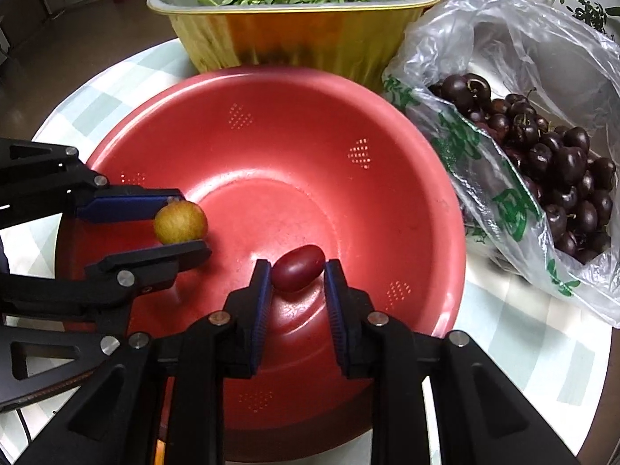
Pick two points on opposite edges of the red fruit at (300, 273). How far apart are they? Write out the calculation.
Real size ≈ 1.8 cm
Opposite edges: (287, 252), (308, 286)
Apparent size = √((308 - 287)² + (286 - 252)²) = 40 px
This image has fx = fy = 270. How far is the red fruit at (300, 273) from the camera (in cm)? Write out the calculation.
Distance = focal length × real size / apparent size = 270 × 1.8 / 40 = 12.2 cm
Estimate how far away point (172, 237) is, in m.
0.13
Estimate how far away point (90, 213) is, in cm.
10.2
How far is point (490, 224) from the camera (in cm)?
12.0
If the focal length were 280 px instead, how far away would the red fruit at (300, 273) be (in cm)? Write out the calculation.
Distance = focal length × real size / apparent size = 280 × 1.8 / 40 = 12.6 cm
